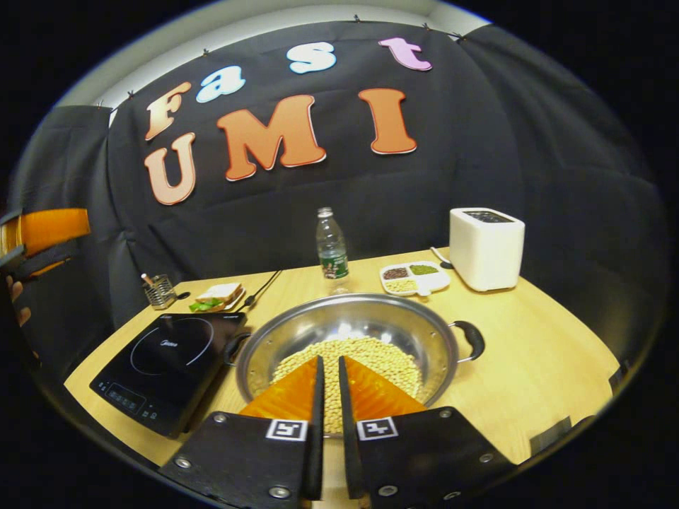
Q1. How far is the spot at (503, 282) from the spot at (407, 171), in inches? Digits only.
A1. 20.1

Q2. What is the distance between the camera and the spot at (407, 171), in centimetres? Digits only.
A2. 69.7

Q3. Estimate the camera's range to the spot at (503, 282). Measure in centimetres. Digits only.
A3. 36.9

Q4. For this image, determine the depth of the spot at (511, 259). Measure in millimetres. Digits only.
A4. 349

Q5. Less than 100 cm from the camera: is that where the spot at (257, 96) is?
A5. yes

